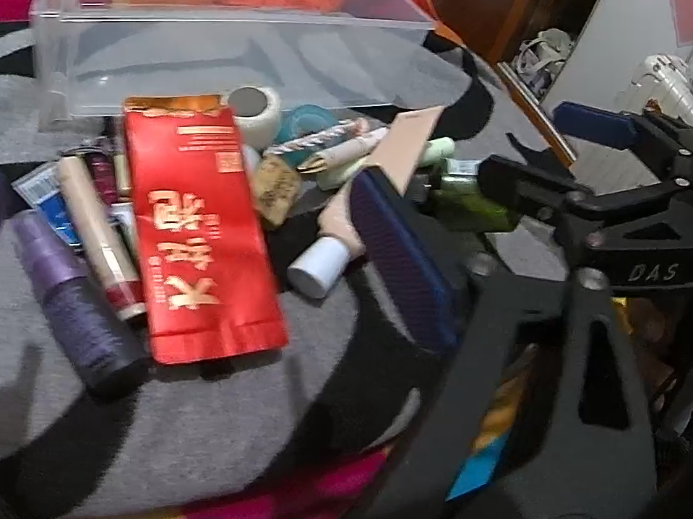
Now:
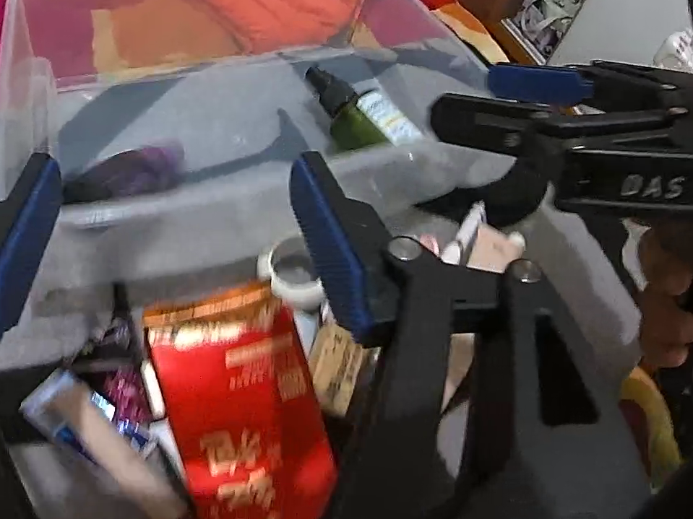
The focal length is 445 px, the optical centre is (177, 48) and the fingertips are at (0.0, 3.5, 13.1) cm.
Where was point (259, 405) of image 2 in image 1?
[201, 173]
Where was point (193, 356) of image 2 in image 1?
[154, 123]
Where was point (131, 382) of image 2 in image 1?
[106, 170]
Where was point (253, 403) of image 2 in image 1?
[197, 171]
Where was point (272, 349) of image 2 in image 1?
[217, 132]
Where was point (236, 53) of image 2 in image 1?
[223, 9]
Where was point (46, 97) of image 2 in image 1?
[73, 8]
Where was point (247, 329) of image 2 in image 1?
[200, 114]
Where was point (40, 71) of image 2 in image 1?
out of view
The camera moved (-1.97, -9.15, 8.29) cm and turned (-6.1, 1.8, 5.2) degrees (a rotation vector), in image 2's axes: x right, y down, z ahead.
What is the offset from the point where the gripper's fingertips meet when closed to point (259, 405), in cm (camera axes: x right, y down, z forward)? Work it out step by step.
In image 1: (201, 173)
Lens distortion: too large to triangulate
Depth ≈ 11.7 cm
Right of the camera ≈ 2.9 cm
Down from the camera ≈ 12.6 cm
From the fingertips = (right, down, depth) - fingertips = (2.9, 12.6, 11.7) - (0.0, 3.5, 13.1) = (2.9, 9.1, -1.4) cm
Between the fingers? no
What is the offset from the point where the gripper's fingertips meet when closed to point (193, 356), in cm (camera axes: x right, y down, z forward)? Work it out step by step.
In image 1: (154, 123)
Lens distortion: too large to triangulate
Depth ≈ 12.6 cm
Right of the camera ≈ 0.5 cm
Down from the camera ≈ 10.6 cm
From the fingertips = (right, down, depth) - fingertips = (0.5, 10.6, 12.6) - (0.0, 3.5, 13.1) = (0.5, 7.1, -0.5) cm
Between the fingers? no
